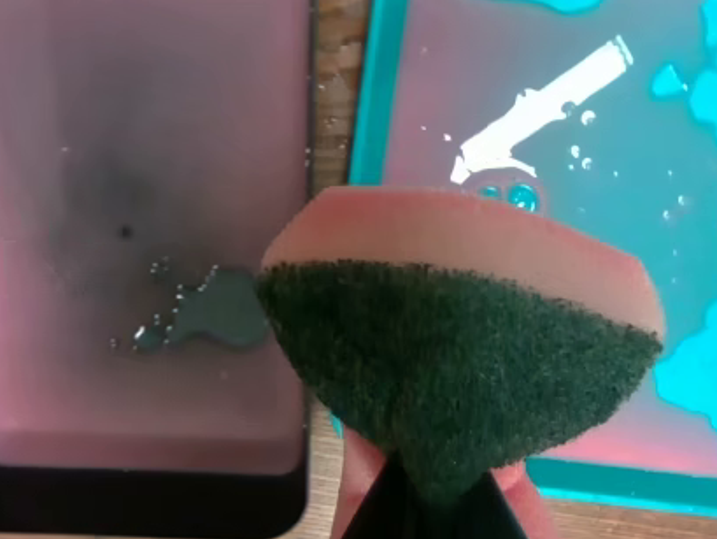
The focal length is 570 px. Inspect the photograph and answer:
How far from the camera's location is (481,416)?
75 mm

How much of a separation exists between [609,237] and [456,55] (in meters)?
0.111

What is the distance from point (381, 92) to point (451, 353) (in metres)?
0.203

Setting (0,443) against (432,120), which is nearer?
(432,120)

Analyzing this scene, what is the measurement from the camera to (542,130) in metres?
0.255

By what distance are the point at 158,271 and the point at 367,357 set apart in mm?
230

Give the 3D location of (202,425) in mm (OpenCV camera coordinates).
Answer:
(-79, 80, 303)

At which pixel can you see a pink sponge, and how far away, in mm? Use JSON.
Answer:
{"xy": [458, 341], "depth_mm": 72}

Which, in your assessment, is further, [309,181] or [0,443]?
[0,443]

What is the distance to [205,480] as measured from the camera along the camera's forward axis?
0.309m

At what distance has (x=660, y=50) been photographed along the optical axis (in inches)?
9.53

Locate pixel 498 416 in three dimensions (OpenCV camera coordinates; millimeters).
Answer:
(19, 20, 75)

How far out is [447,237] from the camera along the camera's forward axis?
0.075 meters

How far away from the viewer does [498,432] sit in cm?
7.6

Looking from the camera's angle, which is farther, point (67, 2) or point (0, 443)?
point (0, 443)

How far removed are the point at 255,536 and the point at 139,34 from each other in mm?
250

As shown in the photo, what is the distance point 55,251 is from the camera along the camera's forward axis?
0.289 meters

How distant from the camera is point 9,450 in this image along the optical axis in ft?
1.033
